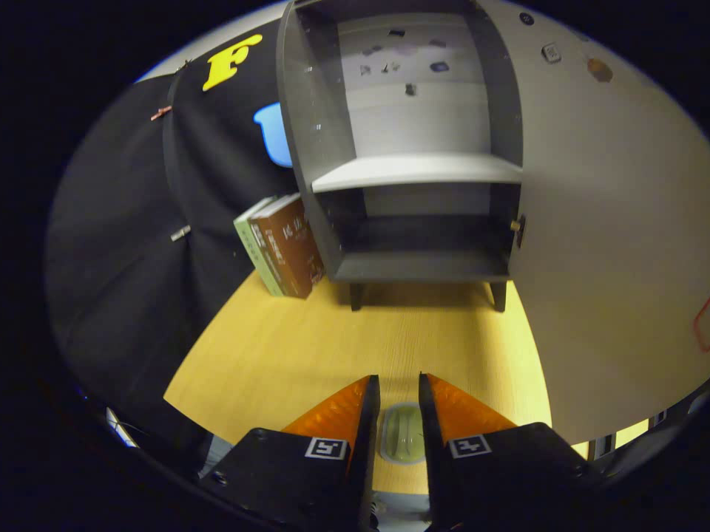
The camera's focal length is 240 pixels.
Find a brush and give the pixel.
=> No brush in this image.
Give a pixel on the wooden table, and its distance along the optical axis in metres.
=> (274, 348), 0.513 m
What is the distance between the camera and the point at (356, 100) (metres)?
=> 0.480 m.
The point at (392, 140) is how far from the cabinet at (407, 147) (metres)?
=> 0.046 m.
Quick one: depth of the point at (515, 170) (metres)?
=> 0.294 m.
